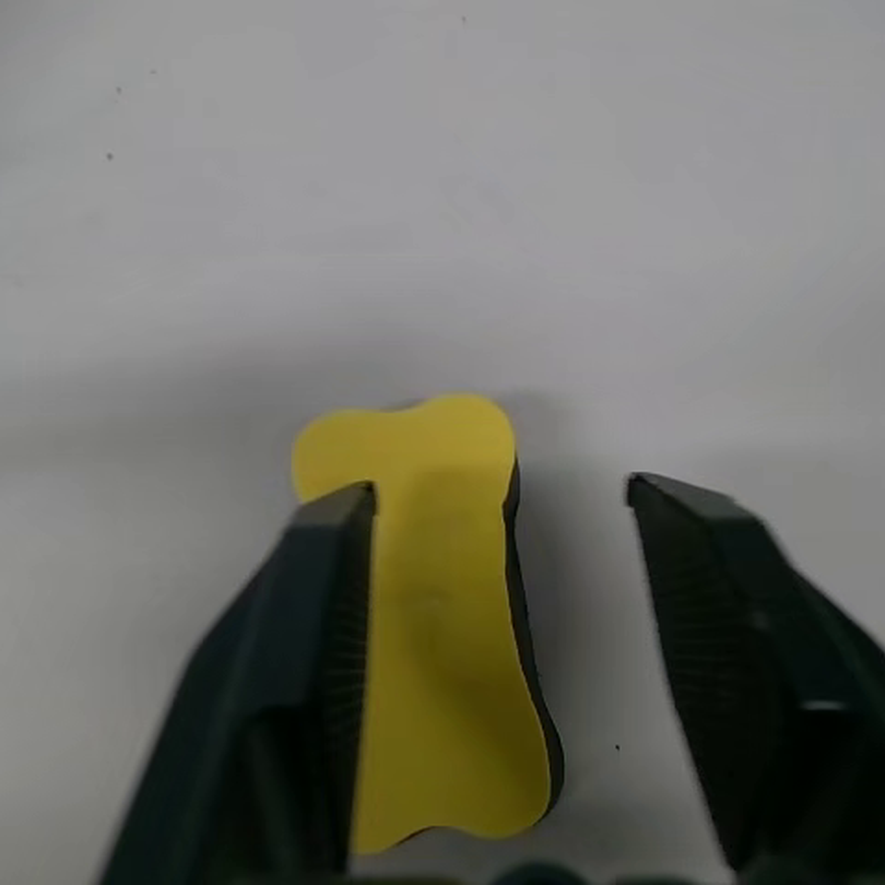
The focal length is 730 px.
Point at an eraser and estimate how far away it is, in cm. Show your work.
Position in the image: (430, 627)
Opposite edges: (398, 409), (454, 828)
Apparent span = √((454 − 398)² + (828 − 409)²) = 423 px
True span ≈ 6.3 cm
Depth = focal length × true span / apparent span = 730 × 6.3 / 423 = 10.9 cm
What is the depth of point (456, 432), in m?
0.12
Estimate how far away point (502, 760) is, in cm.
10.0
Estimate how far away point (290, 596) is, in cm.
7.1
